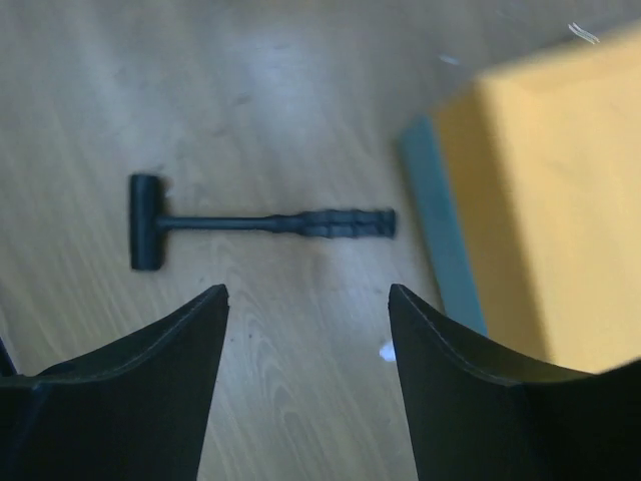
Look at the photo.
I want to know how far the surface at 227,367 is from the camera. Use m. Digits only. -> 0.319
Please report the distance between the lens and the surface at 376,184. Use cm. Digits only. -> 31.4
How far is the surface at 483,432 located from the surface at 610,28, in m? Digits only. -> 0.386
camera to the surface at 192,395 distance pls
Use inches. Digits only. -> 4.3
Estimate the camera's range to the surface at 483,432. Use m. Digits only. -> 0.064
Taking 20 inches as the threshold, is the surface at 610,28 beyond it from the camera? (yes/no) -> no
